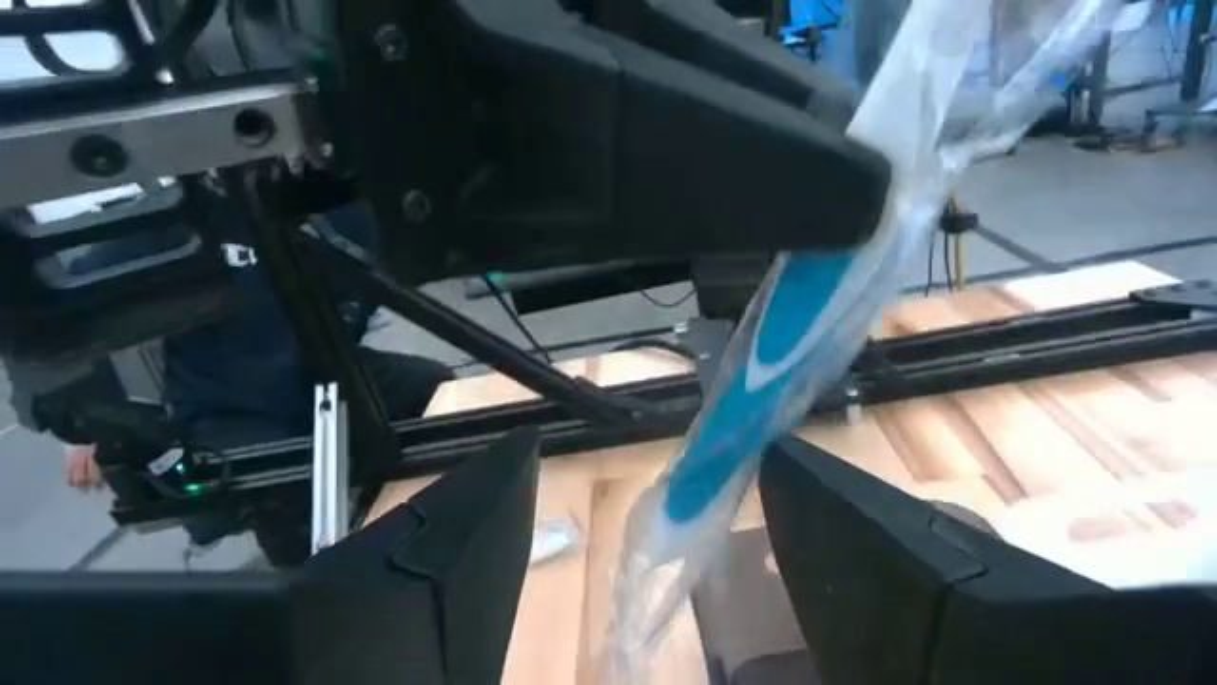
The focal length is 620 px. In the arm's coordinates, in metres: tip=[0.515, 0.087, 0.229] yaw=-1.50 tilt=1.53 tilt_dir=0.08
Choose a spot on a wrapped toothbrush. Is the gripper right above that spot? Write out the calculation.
Wrapped toothbrush: pixel (763, 398)
Spot straight below the gripper: (662, 450)
Gap right in the picture ≈ 0.017 m
Gap up in the picture ≈ -0.008 m, after correcting for the viewing angle (in raw pixels, the point is above the landing spot)
Picture right, in the arm's axes = (cos(yaw), sin(yaw)) = (cos(-1.50), sin(-1.50)) = (0.071, -0.997)
Picture up, in the arm's axes = (-sin(yaw), cos(yaw)) = (0.997, 0.071)
Move = gap right × picture right + gap up × picture up = 0.017 × (0.071, -0.997) + (-0.008) × (0.997, 0.071) = (-0.007, -0.018) m
Target = tip + move = (0.515, 0.087) + (-0.007, -0.018) = (0.508, 0.069) m
Distance to move = √((-0.007)² + (-0.018)²) = 0.019 m
Lined up (within 0.02 m)? 0.019 < 0.02, so yes
